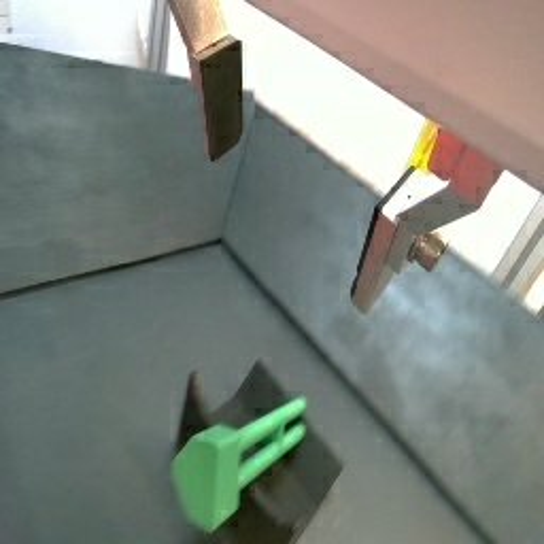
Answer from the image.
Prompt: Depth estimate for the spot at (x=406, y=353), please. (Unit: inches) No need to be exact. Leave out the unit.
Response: 17

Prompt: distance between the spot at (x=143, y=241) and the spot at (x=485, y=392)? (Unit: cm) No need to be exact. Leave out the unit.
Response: 46

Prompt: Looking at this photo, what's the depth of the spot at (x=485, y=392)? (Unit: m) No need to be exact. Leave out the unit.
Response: 0.40

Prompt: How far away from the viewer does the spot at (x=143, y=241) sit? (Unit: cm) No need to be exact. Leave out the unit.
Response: 46

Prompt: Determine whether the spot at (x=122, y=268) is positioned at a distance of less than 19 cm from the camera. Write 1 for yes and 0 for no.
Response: 0

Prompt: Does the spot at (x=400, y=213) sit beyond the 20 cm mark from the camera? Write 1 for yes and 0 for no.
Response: 0

